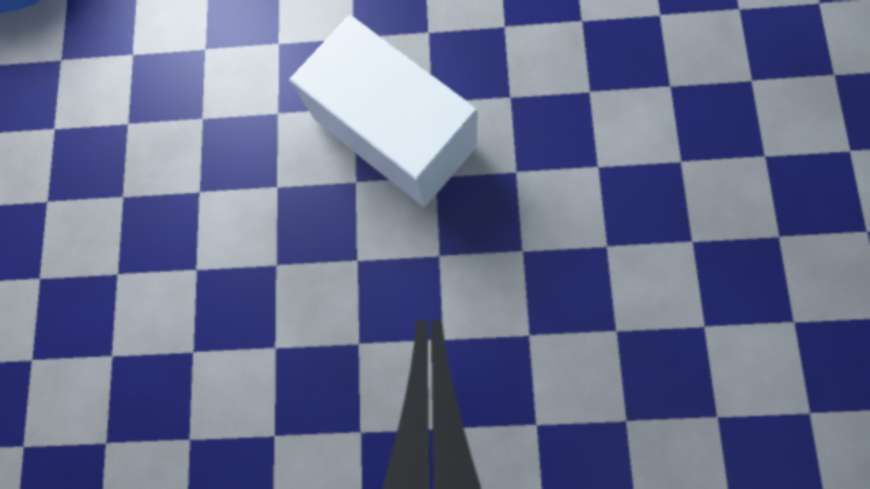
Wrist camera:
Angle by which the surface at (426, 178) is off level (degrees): 89°
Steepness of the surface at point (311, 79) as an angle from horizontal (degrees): 0°
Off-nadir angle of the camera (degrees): 12°
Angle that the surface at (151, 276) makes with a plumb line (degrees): 90°
